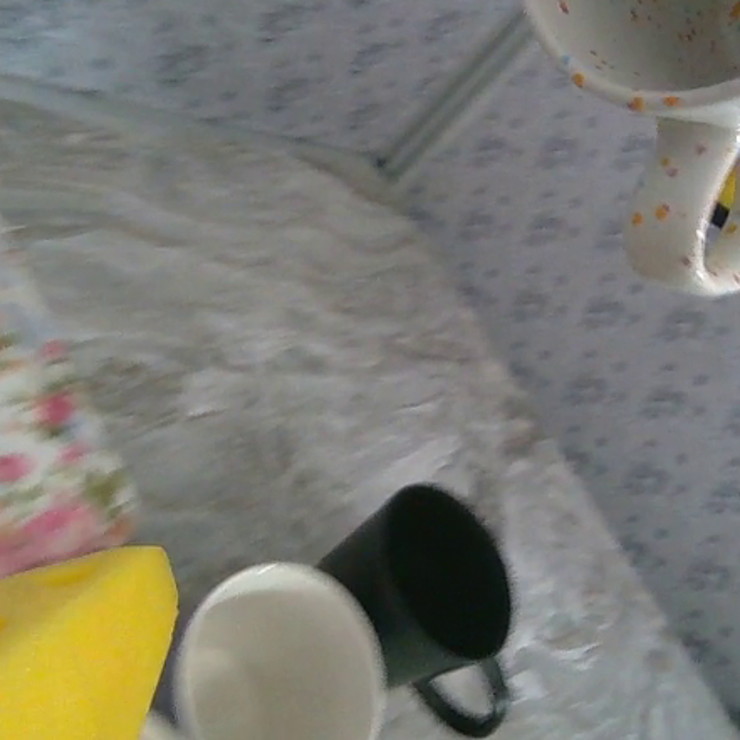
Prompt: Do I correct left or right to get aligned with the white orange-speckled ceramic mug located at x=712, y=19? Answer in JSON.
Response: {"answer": "right"}

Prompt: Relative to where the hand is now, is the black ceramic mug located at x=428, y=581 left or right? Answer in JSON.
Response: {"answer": "left"}

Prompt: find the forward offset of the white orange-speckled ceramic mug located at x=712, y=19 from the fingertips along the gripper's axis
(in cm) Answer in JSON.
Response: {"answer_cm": 12.5}

